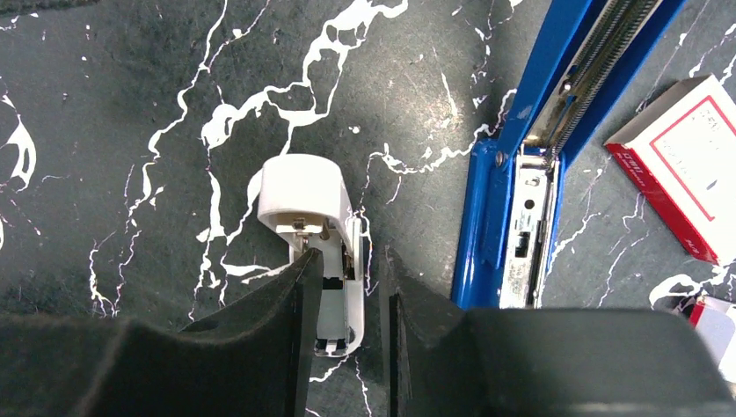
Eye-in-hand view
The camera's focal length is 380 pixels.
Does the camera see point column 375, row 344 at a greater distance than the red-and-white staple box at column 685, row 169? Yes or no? yes
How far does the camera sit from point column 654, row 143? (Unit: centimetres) Point column 654, row 143 sits about 14.5 centimetres away.
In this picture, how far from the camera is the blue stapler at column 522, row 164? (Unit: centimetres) Depth: 13.5 centimetres.
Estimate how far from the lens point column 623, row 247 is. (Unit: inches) I'd say 6.7 inches.
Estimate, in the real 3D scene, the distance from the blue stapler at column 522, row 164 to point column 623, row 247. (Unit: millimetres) Around 76 millimetres.
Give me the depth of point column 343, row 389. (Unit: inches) Close to 7.4 inches.
